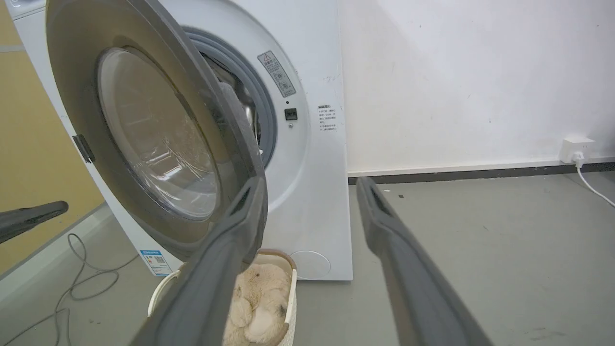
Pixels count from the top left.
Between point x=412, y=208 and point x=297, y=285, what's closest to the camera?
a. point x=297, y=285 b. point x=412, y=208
a.

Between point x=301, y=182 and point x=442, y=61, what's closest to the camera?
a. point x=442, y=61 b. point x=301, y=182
b.

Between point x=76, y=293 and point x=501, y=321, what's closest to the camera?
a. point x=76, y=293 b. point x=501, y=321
b.

